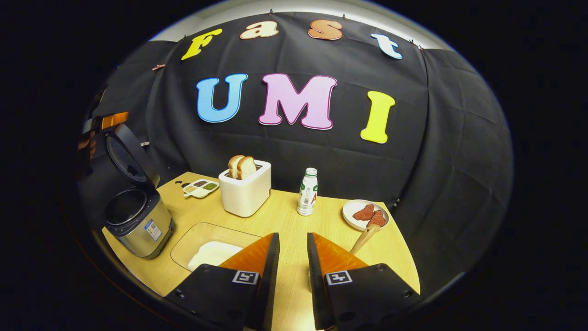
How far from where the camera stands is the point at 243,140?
2.353 ft

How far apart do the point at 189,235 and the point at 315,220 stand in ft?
1.39

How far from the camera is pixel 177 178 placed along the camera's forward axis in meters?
0.65

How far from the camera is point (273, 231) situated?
44.2 centimetres

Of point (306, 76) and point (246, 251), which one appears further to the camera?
point (306, 76)

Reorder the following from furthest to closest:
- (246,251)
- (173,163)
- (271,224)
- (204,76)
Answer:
(173,163), (204,76), (271,224), (246,251)

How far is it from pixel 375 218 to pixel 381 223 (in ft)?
0.12

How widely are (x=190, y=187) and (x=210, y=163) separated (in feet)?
0.83

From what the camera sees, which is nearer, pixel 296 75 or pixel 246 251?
pixel 246 251

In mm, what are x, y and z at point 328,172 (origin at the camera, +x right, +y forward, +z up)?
(175, 747, -16)

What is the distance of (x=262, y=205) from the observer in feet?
1.89

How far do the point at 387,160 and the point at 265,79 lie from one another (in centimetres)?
80.6

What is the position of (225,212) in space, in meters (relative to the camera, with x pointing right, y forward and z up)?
(-0.264, 0.491, -0.185)

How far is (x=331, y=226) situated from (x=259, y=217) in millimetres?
264

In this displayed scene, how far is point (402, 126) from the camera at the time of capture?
1.995 ft

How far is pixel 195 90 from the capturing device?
0.56 metres

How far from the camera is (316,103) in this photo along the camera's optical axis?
62.2 cm

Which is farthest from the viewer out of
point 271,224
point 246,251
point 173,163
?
point 173,163

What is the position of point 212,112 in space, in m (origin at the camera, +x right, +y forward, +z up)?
(-0.448, 0.646, 0.351)

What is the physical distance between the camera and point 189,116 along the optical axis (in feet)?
2.03

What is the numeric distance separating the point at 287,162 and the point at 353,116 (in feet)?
1.39

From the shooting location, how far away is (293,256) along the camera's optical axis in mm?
344

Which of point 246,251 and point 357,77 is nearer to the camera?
point 246,251
